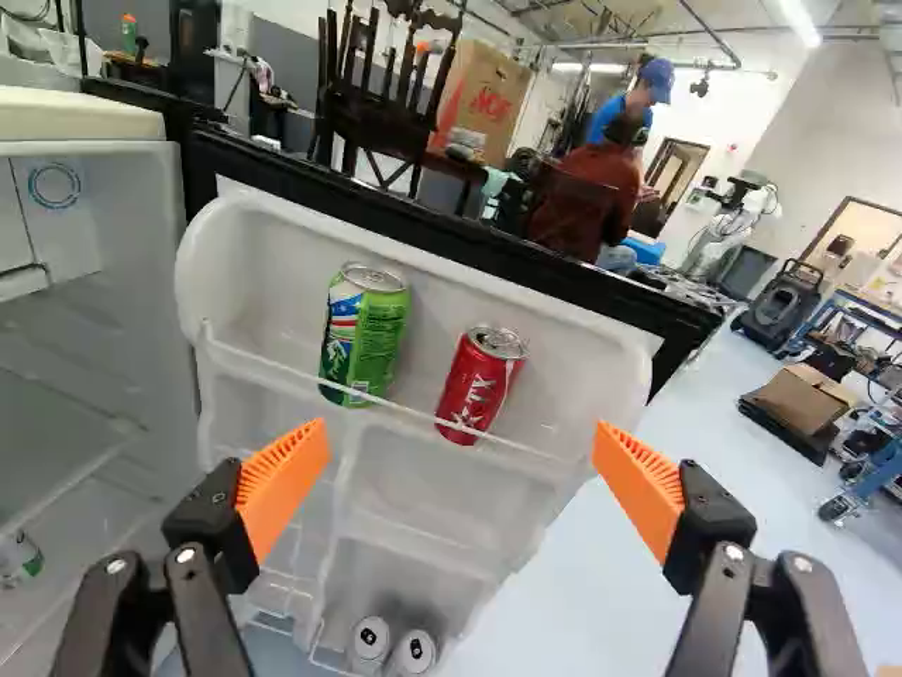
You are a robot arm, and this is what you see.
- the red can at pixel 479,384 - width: 0.049 m.
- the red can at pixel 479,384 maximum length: 0.109 m.
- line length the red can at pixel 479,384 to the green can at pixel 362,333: 0.098 m.
